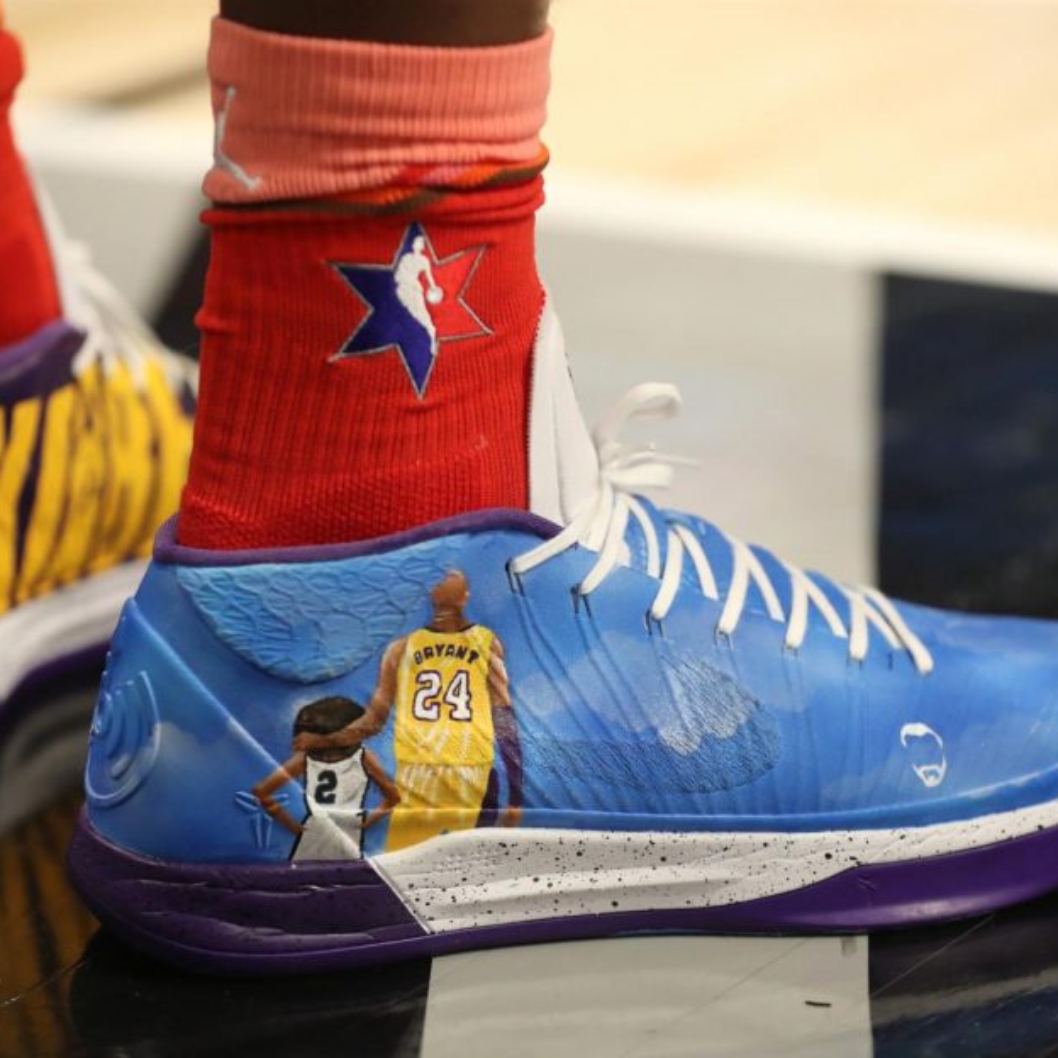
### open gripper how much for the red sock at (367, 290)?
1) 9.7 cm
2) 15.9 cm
1)

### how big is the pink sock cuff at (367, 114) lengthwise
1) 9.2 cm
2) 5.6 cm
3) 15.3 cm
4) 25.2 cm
1)

